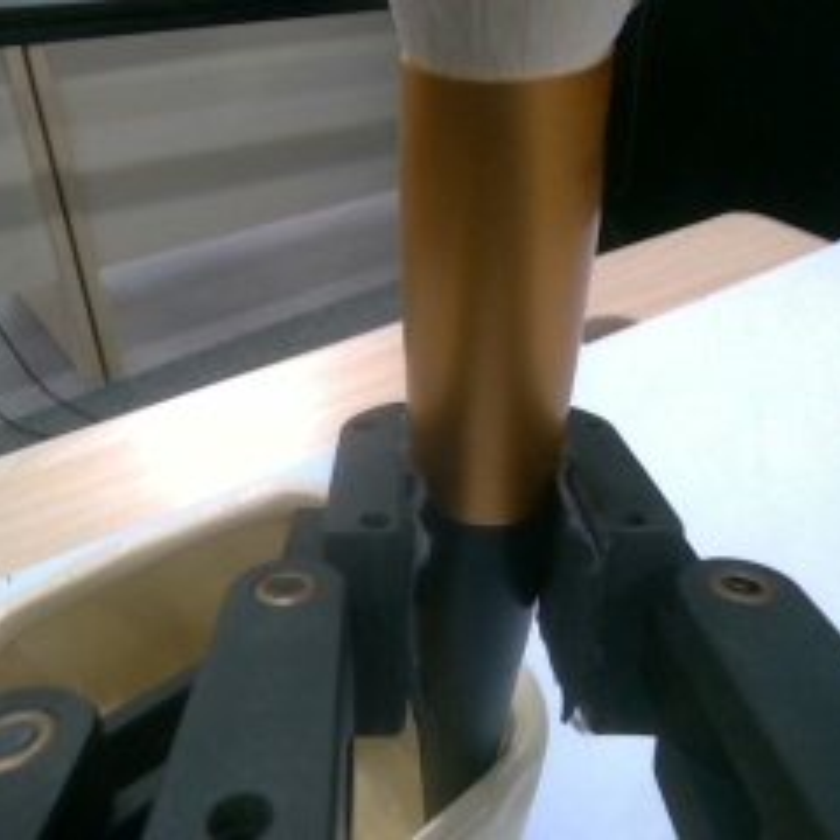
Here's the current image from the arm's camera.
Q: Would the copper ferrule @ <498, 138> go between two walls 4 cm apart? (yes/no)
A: yes
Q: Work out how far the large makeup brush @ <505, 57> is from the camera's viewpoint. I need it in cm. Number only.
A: 6.3
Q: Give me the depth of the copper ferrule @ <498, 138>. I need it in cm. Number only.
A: 6.6
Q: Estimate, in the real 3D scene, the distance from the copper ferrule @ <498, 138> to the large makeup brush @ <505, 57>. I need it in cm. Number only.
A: 0.6
